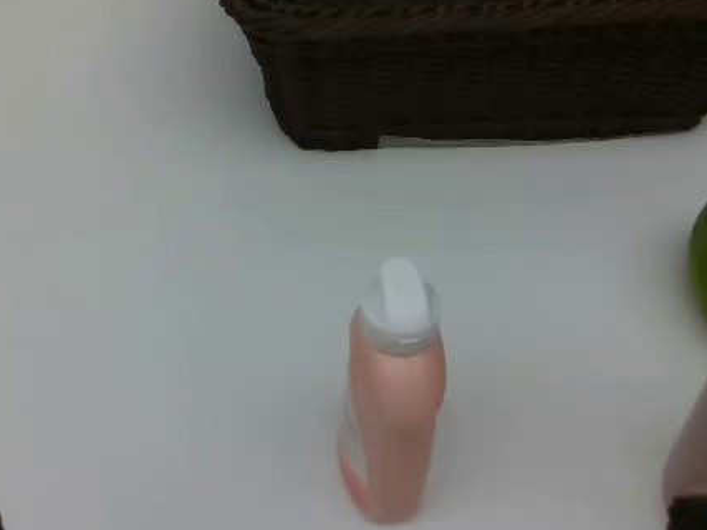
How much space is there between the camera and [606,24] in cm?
46.7

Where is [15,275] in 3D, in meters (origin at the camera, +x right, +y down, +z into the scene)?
(-0.160, 0.005, 0.472)

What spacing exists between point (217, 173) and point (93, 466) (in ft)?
0.587

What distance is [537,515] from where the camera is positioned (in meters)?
0.409

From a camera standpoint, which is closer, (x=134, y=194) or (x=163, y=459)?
(x=163, y=459)

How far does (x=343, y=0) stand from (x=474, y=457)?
317 mm

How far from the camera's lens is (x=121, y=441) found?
1.370ft

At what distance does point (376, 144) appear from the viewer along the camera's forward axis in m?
0.539

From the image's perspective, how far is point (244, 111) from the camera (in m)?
0.557

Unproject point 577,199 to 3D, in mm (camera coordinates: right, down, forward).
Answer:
(115, -34, 528)

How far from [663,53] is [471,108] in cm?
9.3

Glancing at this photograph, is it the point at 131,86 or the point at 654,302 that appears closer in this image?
the point at 654,302

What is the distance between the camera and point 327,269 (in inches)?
19.16

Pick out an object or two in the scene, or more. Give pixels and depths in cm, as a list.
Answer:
- pink white-capped bottle (396, 416): 34.5 cm

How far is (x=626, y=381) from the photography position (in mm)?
455

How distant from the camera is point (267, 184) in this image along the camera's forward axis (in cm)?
52.2

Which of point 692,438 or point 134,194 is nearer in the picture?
point 692,438

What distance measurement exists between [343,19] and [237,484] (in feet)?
0.681
